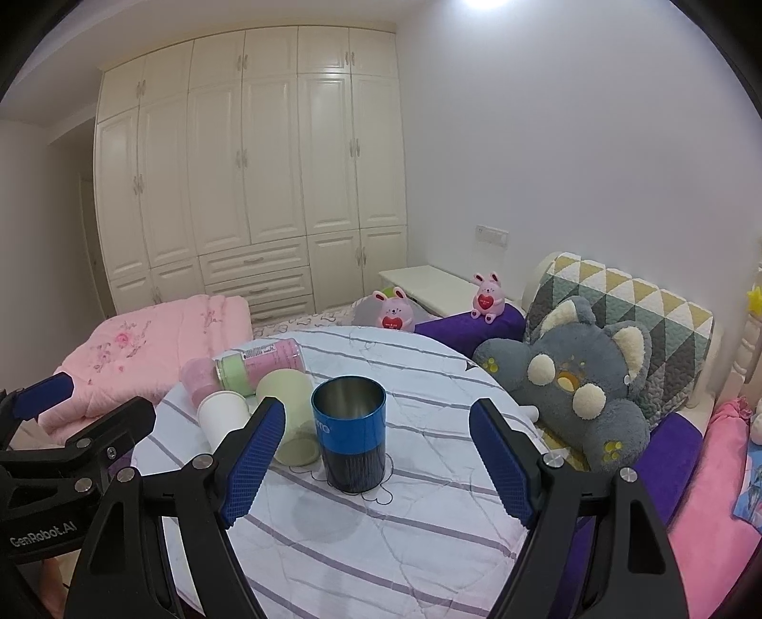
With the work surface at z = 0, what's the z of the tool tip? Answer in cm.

17.7 centimetres

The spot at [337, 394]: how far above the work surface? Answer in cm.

9.0 centimetres

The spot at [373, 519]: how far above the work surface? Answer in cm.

0.0 centimetres

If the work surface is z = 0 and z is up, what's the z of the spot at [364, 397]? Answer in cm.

8.6 centimetres

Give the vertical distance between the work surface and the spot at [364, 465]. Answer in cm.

4.1 centimetres

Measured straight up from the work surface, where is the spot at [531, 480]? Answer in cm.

19.7 centimetres

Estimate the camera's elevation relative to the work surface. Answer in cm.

26.5 centimetres

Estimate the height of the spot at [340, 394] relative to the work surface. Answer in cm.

8.9 centimetres

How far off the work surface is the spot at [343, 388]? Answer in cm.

9.4 centimetres

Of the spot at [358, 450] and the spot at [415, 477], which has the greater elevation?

The spot at [358, 450]

